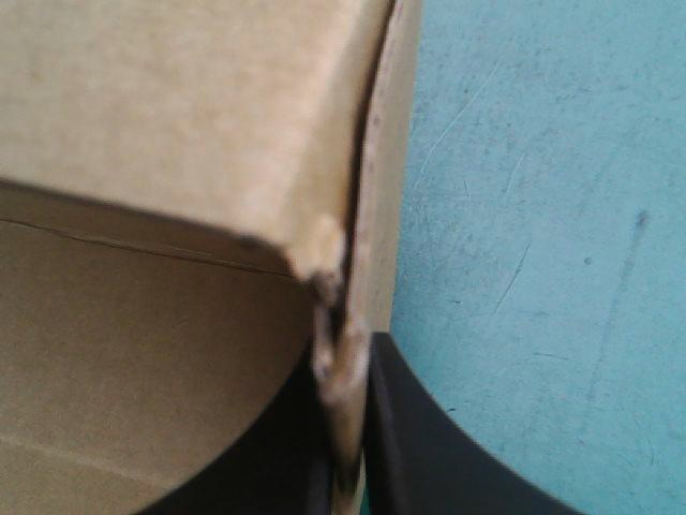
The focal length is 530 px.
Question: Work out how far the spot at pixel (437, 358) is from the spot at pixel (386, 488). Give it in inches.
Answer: ~8.9 inches

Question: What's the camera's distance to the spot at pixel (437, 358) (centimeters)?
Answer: The depth is 28.1 centimeters.

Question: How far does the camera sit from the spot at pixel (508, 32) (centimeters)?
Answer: Roughly 31.3 centimeters from the viewpoint.

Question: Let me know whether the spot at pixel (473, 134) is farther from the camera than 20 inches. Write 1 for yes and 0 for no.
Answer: 0

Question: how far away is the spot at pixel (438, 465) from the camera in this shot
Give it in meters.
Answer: 0.070 meters from the camera.

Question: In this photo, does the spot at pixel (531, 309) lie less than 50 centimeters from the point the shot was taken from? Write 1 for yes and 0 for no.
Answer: 1

